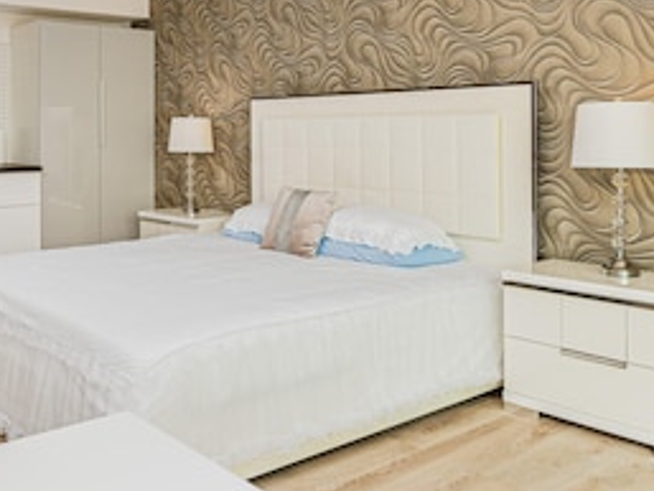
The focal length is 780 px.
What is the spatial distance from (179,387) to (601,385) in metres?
1.69

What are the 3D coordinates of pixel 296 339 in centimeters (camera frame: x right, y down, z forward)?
(-12, 33, 290)

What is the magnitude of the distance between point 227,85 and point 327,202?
6.19 feet

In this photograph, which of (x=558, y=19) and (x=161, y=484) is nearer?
(x=161, y=484)

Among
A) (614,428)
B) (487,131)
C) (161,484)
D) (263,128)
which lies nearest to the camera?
(161,484)

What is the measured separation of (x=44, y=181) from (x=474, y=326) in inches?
147

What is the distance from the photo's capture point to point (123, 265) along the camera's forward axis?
372 cm

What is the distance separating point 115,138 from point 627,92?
400 cm

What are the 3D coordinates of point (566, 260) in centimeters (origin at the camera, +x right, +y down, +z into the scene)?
(108, 5, 382)

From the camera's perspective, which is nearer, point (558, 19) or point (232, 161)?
point (558, 19)

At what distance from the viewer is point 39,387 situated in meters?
2.83

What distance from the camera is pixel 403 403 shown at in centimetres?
328

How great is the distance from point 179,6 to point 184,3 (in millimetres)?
74

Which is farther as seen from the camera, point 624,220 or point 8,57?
point 8,57

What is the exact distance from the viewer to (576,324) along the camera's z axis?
3329 mm

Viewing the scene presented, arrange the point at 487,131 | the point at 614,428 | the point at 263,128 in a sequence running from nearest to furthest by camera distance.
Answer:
1. the point at 614,428
2. the point at 487,131
3. the point at 263,128

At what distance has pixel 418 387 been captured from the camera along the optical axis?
11.0 feet

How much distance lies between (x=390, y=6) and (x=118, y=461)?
142 inches

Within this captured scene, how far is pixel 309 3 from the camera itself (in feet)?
16.2

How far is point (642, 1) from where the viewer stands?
345cm

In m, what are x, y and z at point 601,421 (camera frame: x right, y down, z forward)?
(1.04, 0.65, 3.31)

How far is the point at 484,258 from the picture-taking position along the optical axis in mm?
4059

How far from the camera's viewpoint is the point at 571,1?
3.67 m
